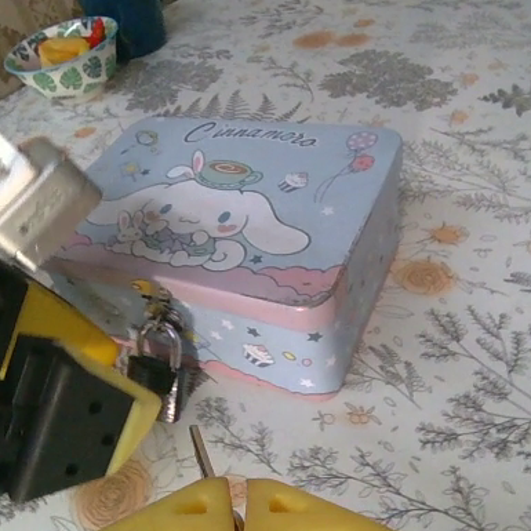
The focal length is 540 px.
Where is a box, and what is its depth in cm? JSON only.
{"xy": [264, 224], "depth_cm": 25.1}
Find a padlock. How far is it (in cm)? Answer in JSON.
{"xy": [163, 375], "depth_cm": 26.4}
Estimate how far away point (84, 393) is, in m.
0.20
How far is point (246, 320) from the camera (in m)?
0.24
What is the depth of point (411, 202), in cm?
35.1
